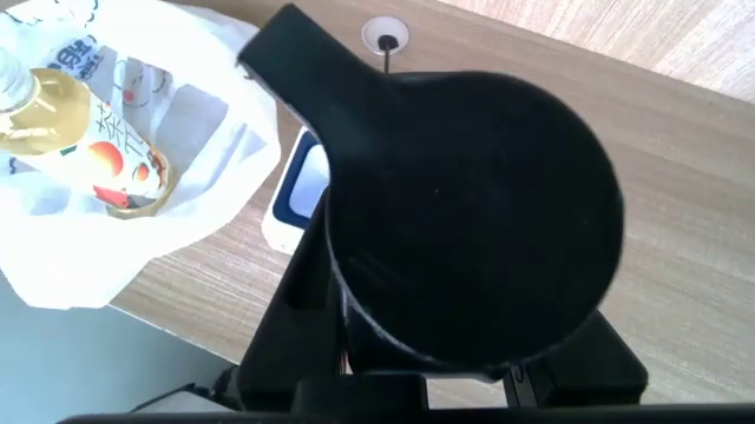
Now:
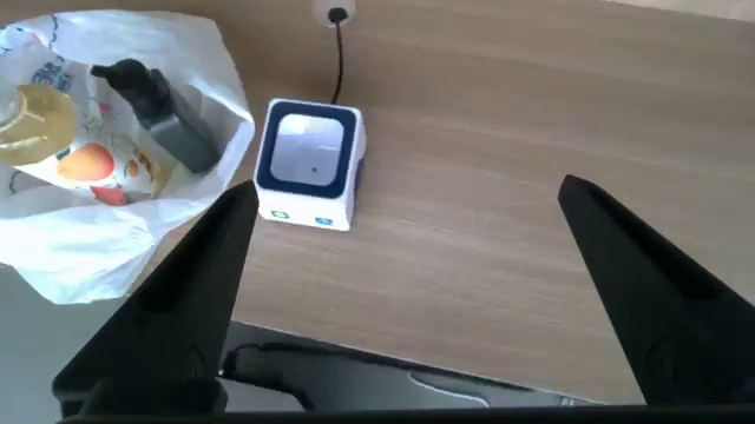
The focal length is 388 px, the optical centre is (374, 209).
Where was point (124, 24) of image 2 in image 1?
[165, 17]
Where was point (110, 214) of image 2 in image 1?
[107, 220]
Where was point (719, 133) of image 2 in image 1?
out of view
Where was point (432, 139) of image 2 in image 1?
hidden
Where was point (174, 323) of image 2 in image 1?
on the gripper
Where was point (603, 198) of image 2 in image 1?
on the gripper
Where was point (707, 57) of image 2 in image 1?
out of view
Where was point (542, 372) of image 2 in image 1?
out of view
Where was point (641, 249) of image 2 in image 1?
on the gripper
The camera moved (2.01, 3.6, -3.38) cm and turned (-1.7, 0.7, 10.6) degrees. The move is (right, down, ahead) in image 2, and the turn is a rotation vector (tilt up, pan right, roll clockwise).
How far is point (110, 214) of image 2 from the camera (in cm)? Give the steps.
Match in image 1: (107, 220)
Lens distortion: small
With the camera's turn undone = (107, 220) rotated by (1.7, -0.7, -10.6) degrees = (106, 258)
Parallax in y = 258 - 214 = 44 px
Pixels from centre = 258 - 209 = 49 px
Depth = (focal length * move down - pixels from centre * move ahead) / parallax = (388 * 3.6 - 49 * (-3.38)) / 44 = (1396.8 - (-165.62)) / 44 = 1562.42 / 44 = 35.5 cm
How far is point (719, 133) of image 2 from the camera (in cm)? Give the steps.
Match in image 1: out of view, so can't triangulate
Depth by eye ~ 43.5 cm
